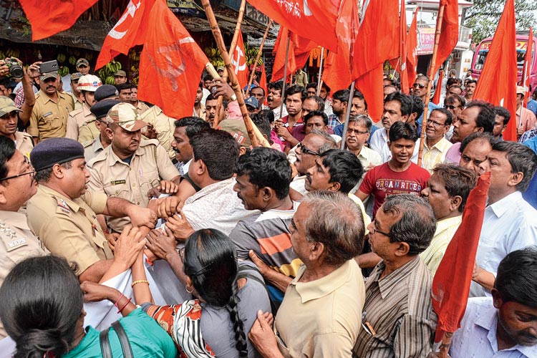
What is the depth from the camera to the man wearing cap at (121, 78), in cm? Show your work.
Opposite edges: (120, 69), (120, 84)
True span across the view ≈ 28.5 cm
Span in pixels = 84 - 69 = 15 px
Focal length ≈ 400 px
Distance = focal length · true span / span in pixels = 400 · 28.5 / 15 = 760.0 cm
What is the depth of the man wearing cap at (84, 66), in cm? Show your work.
Opposite edges: (83, 58), (83, 75)
True span across the view ≈ 32.9 cm
Span in pixels = 75 - 58 = 17 px
Distance = focal length · true span / span in pixels = 400 · 32.9 / 17 = 774.1 cm
